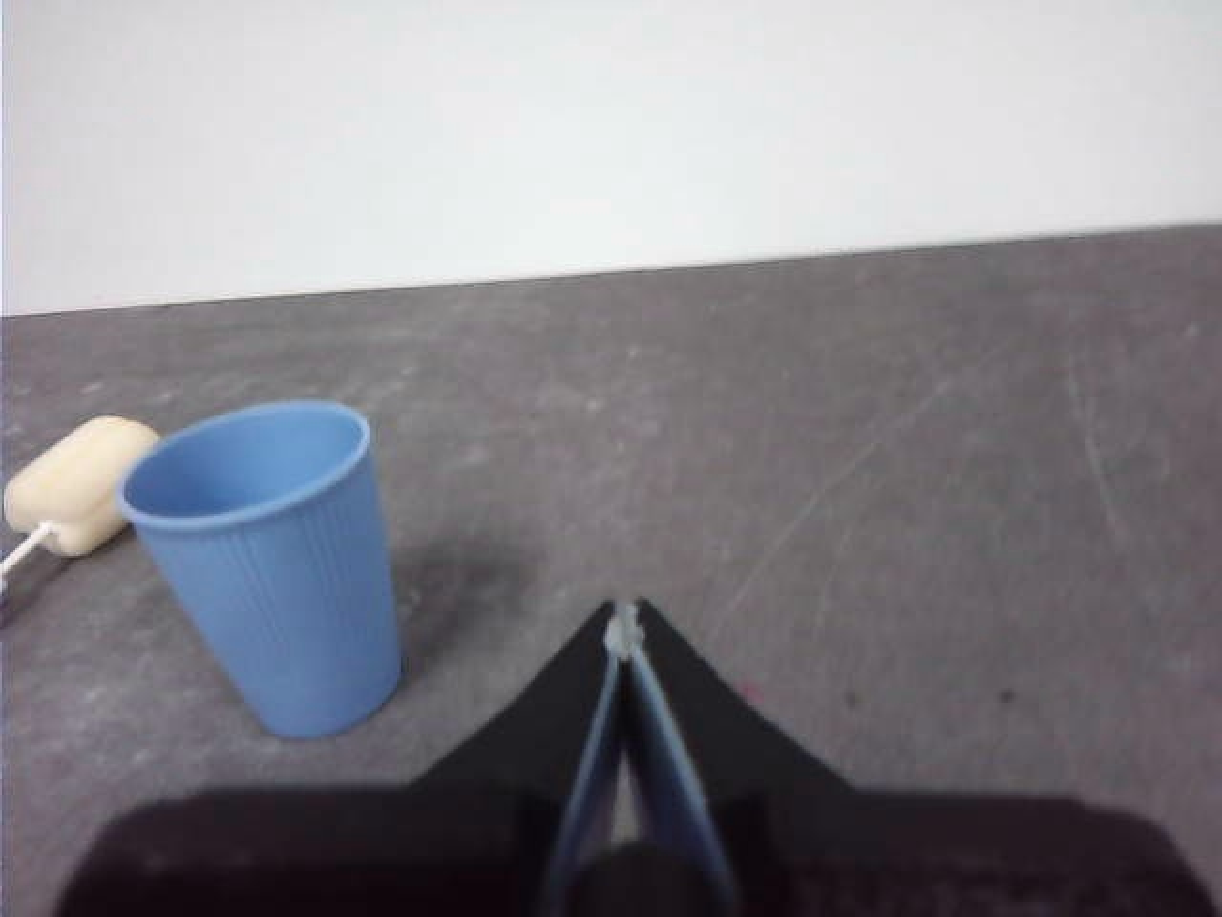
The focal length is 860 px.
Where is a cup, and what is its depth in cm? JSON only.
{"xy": [268, 562], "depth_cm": 25.9}
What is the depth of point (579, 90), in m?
0.70
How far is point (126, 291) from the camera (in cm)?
83.7
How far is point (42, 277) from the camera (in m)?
0.84
